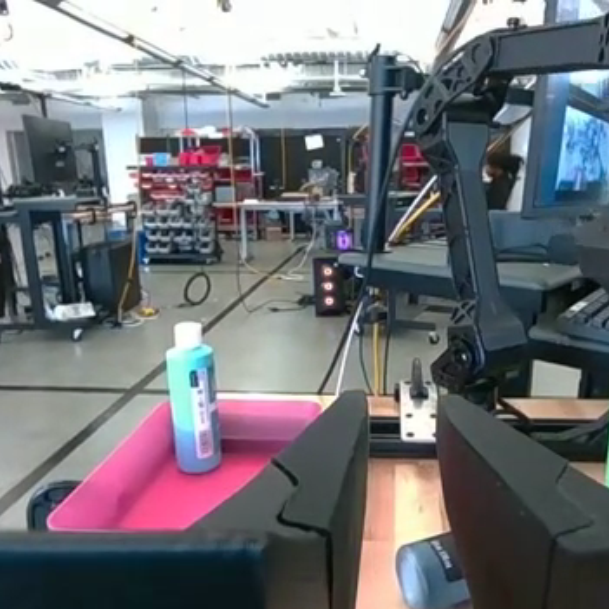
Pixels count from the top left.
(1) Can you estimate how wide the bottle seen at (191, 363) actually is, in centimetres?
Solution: 4.5 cm.
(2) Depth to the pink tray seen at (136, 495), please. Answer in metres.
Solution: 0.560 m.
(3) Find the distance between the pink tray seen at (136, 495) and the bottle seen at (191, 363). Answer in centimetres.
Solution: 14.1 cm.
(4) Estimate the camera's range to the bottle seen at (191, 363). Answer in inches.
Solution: 22.9 in.
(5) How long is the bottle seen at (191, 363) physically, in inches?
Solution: 6.5 in.
